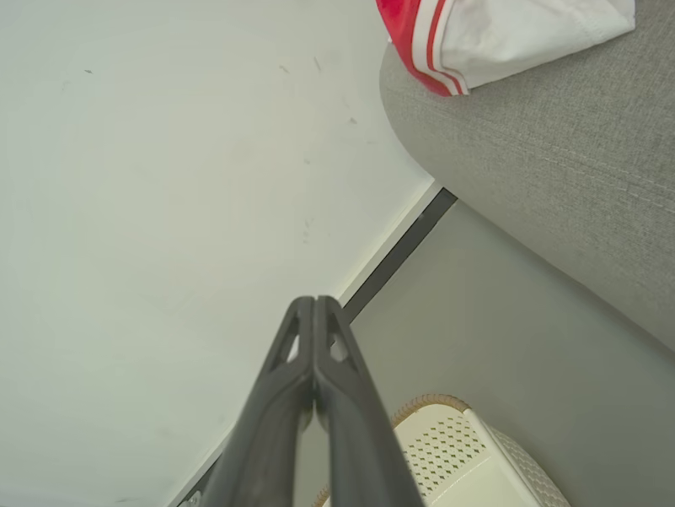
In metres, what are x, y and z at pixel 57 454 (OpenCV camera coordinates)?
(-0.617, 0.439, 0.843)

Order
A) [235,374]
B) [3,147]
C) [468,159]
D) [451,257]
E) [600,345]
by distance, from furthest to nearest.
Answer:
1. [235,374]
2. [451,257]
3. [3,147]
4. [600,345]
5. [468,159]

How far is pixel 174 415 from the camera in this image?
868mm

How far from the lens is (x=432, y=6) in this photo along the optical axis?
238mm

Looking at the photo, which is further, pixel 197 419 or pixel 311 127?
pixel 197 419

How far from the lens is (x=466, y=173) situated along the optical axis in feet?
1.214

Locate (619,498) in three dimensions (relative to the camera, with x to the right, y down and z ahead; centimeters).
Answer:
(28.7, 24.7, 38.8)

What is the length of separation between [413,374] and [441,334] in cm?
8.3

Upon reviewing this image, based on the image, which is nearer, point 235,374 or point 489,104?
point 489,104

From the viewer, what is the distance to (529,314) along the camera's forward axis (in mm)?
566

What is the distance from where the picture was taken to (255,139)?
2.112 feet

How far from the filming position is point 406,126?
466 millimetres

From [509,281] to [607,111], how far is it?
1.426 ft

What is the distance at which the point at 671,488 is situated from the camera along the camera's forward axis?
14.17 inches

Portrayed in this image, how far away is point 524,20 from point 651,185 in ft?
0.355

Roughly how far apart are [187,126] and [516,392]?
58.8 centimetres

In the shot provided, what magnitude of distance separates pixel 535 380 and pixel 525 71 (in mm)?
395

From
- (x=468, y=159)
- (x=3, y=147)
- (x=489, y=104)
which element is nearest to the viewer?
(x=489, y=104)

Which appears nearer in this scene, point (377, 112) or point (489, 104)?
point (489, 104)

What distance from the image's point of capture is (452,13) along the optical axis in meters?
0.239

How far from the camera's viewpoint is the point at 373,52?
24.63 inches

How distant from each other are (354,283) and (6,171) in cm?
57.7

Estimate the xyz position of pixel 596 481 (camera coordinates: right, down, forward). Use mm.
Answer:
(277, 241, 413)
